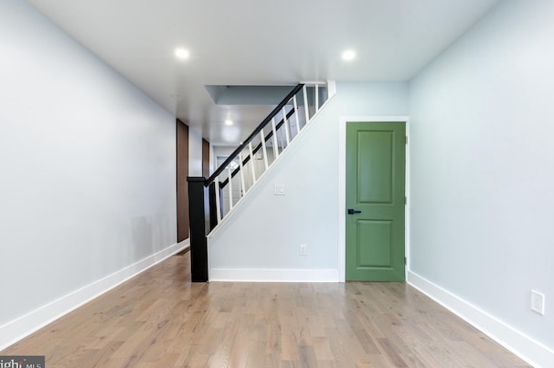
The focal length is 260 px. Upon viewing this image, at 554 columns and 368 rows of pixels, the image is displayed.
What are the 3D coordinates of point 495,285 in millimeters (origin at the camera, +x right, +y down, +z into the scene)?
(1632, 759, 1962)

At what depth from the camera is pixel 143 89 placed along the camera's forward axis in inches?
134

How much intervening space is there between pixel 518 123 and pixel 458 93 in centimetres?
73

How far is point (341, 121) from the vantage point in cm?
319

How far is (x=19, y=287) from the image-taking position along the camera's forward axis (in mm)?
1861

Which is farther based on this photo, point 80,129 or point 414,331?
point 80,129

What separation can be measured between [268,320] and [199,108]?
3.34 meters

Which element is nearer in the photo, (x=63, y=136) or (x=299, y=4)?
(x=299, y=4)

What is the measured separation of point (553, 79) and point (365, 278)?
2490mm

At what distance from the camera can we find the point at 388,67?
111 inches

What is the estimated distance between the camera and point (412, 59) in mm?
2668

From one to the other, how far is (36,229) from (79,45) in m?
1.70

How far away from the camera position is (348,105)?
3204mm

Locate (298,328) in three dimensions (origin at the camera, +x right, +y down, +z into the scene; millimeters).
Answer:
(172, 1154, 2081)

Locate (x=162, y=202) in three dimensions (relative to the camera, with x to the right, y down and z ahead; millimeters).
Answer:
(-1860, 296, 4183)

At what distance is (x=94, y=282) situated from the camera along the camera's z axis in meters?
2.62

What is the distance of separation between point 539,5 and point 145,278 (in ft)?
14.3

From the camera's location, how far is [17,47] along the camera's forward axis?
1.85 meters

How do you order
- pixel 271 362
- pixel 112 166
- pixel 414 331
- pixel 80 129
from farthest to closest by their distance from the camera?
1. pixel 112 166
2. pixel 80 129
3. pixel 414 331
4. pixel 271 362

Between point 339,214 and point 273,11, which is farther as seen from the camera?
point 339,214

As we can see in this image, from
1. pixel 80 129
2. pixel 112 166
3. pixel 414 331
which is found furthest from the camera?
pixel 112 166

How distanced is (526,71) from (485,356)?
1.90 meters

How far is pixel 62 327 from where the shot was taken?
2.05m
